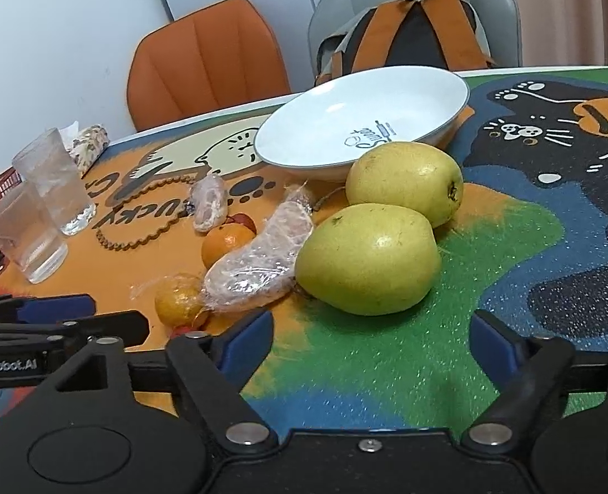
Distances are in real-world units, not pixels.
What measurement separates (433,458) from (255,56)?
1168 millimetres

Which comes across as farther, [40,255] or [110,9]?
[110,9]

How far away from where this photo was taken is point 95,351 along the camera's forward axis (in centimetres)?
8.9

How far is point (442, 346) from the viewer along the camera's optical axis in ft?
0.683

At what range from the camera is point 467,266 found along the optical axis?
0.241 metres

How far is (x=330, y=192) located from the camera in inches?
13.65

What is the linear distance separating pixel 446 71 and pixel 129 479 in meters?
0.424

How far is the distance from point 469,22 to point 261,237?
625mm

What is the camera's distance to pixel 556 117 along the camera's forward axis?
1.063ft

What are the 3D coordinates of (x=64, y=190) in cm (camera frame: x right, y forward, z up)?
(-31.3, 46.6, 6.5)

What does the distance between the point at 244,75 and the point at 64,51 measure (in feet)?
1.766

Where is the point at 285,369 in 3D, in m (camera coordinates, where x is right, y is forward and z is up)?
(-0.012, 0.235, -0.072)

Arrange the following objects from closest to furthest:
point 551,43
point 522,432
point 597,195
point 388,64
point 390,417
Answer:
point 522,432
point 390,417
point 597,195
point 388,64
point 551,43

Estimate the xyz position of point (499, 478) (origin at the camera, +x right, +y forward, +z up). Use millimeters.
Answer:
(25, 46, -33)

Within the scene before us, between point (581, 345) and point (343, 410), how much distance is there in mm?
127

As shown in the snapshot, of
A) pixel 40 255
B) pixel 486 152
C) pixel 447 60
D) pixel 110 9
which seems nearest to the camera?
pixel 486 152

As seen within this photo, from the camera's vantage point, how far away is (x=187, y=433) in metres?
0.059

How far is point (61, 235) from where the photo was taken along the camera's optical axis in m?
0.470

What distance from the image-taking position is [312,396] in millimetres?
215

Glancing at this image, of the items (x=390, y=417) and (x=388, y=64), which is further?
(x=388, y=64)

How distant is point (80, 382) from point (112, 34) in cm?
126.8

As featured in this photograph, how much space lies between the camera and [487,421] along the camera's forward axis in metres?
0.060

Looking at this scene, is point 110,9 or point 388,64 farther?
point 110,9
